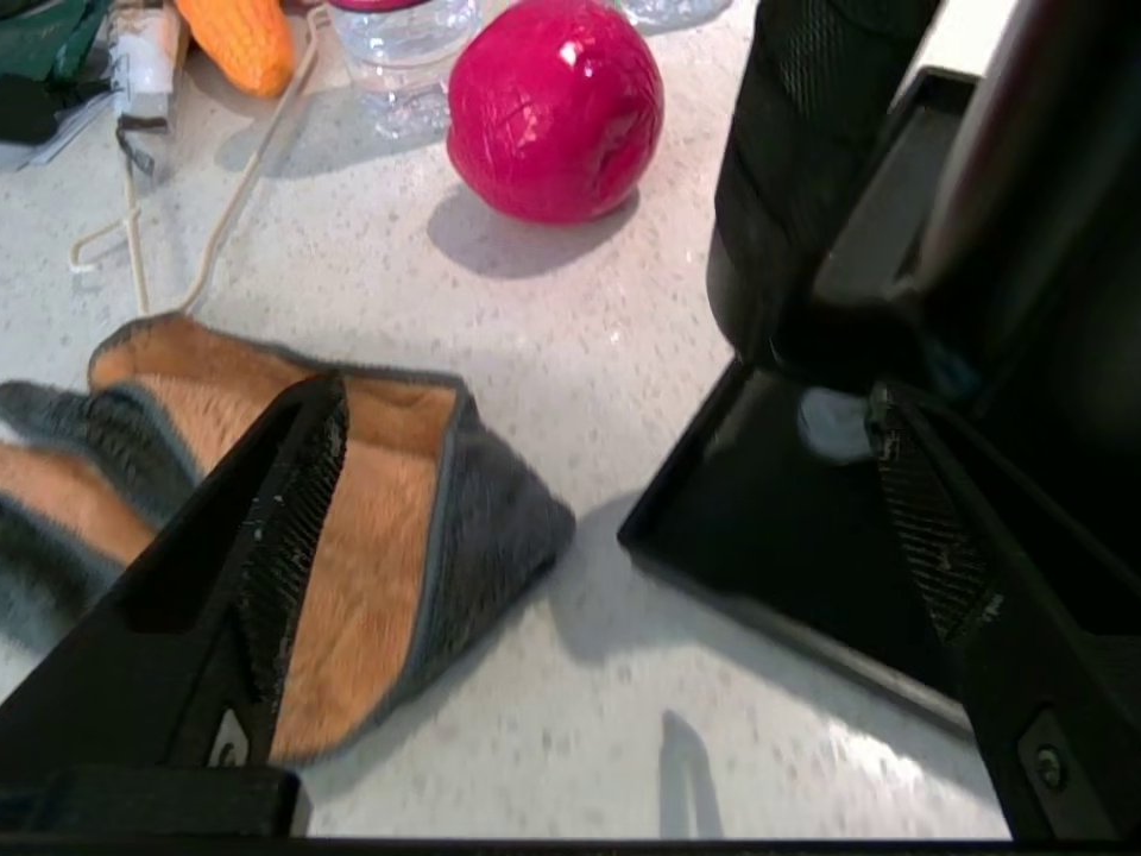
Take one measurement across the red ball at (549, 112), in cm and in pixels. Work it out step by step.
Actual span ≈ 7.7 cm
Opposite edges: (448, 112), (663, 112)
Span in pixels = 663 − 448 = 215 px
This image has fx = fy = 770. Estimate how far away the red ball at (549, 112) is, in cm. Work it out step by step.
Distance from the camera = focal length × actual span ÷ span in pixels = 770 × 7.7 ÷ 215 = 27.6 cm
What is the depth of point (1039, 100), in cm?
14.1
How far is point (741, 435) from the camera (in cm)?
24.1
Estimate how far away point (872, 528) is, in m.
0.219
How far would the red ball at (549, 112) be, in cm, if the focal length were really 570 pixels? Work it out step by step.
Distance from the camera = focal length × actual span ÷ span in pixels = 570 × 7.7 ÷ 215 = 20.4 cm
